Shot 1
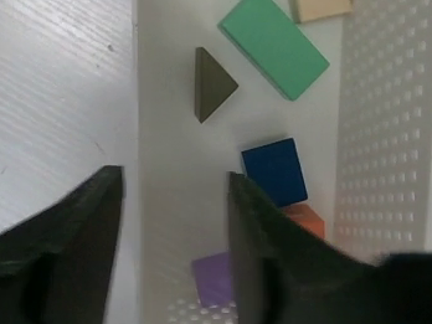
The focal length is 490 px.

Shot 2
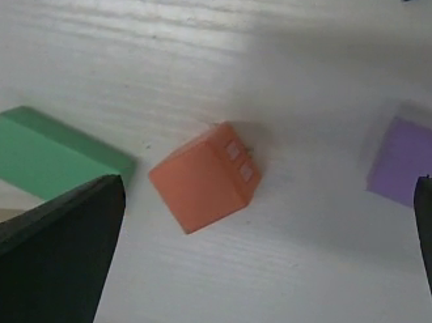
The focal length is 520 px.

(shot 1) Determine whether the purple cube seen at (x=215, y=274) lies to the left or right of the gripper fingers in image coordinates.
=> Right.
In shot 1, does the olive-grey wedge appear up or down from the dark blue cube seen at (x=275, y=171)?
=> Up.
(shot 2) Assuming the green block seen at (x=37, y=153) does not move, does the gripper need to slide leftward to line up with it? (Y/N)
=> Y.
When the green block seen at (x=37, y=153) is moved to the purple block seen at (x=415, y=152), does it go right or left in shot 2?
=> Right.
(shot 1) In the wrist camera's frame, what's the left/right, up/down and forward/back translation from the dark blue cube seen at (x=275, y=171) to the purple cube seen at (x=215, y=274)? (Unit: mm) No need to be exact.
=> 32 mm to the left / 60 mm down / 10 mm forward.
